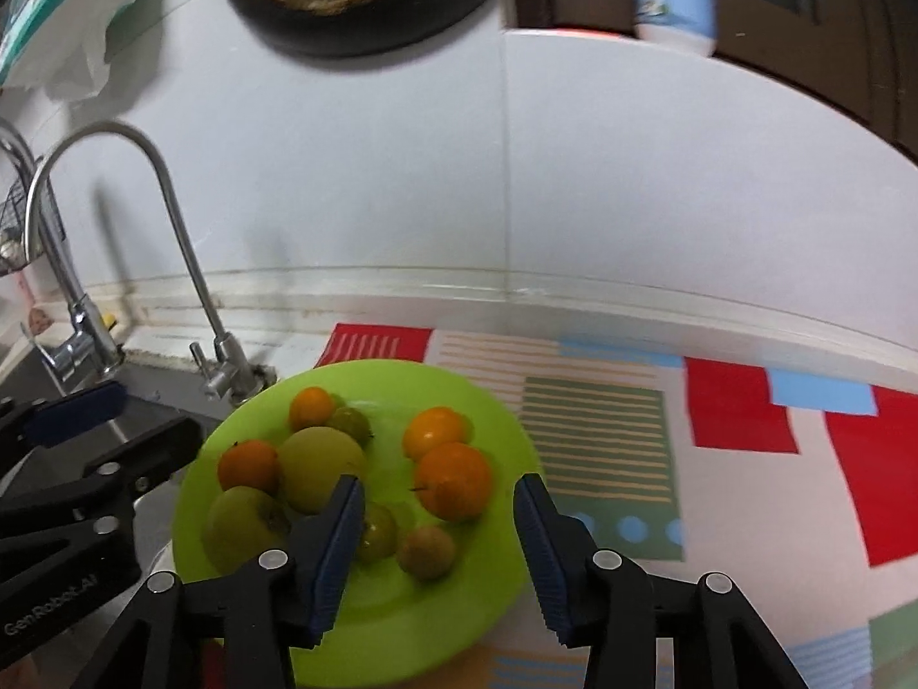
As the crow flies, the plate at column 399, row 626 to the big green fruit at column 313, row 455 is 3.7 in.
A gripper closing on the orange at column 452, row 475 needs an opening of about 1.5 in.
Of the orange at column 452, row 475 and the plate at column 399, row 626, the one farther from the camera is the orange.
The range from the camera to the big green fruit at column 313, row 455 is 7.5 in.
